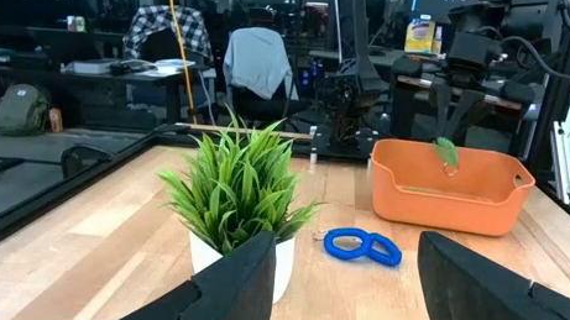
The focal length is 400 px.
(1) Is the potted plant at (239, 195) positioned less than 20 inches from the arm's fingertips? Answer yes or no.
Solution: yes
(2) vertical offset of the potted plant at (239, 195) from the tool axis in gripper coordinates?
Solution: down by 2.3 inches
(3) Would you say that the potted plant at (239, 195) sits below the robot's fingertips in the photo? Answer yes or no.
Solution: no
